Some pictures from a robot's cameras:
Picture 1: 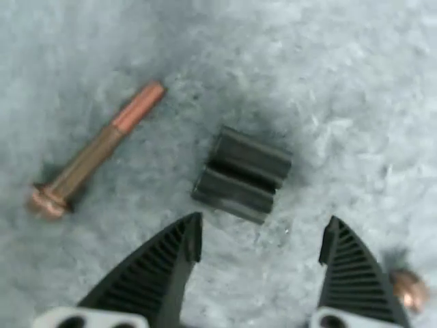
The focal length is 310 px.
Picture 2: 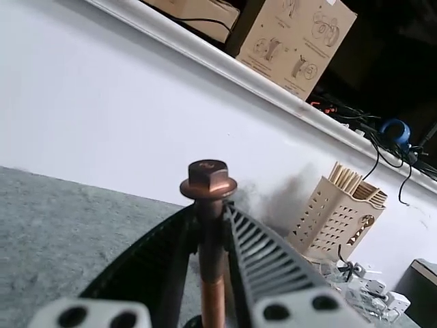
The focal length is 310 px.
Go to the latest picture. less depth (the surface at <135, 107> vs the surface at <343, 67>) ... surface at <135, 107>
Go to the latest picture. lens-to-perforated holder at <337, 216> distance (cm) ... 62.2
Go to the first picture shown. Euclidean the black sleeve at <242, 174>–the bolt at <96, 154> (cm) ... 6.2
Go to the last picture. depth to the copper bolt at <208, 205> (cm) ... 12.3
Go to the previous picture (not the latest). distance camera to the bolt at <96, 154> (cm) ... 13.0
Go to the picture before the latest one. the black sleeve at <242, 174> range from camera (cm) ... 13.3
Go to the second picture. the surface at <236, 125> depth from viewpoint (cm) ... 54.0
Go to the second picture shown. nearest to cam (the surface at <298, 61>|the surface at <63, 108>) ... surface at <63, 108>
